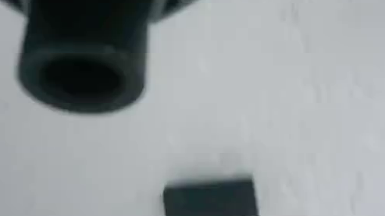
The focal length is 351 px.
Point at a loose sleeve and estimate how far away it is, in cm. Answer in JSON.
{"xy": [211, 205], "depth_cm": 25.8}
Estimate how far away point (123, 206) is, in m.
0.26
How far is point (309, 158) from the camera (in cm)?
27.1
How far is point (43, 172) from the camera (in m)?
0.26
